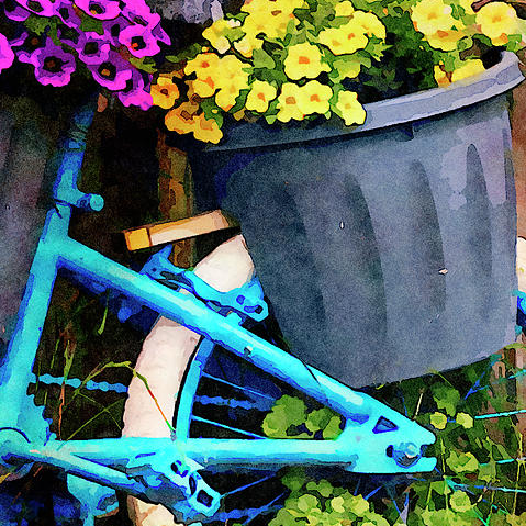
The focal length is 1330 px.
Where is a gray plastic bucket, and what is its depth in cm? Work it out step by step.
Position in the image: (382, 227)
Edge pixels: (198, 201), (514, 234)
Span in pixels = √((514 − 198)² + (234 − 201)²) = 318 px
True span ≈ 29.7 cm
Depth = focal length × true span / span in pixels = 1330 × 29.7 / 318 = 124.2 cm
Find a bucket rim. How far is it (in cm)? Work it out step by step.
Position in the image: (384, 110)
Edge pixels: (200, 152), (523, 77)
Span in pixels = √((523 − 200)² + (152 − 77)²) = 332 px
True span ≈ 30.5 cm
Depth = focal length × true span / span in pixels = 1330 × 30.5 / 332 = 122.2 cm
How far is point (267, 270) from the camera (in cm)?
124.9
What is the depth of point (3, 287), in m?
1.162
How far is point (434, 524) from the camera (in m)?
1.320
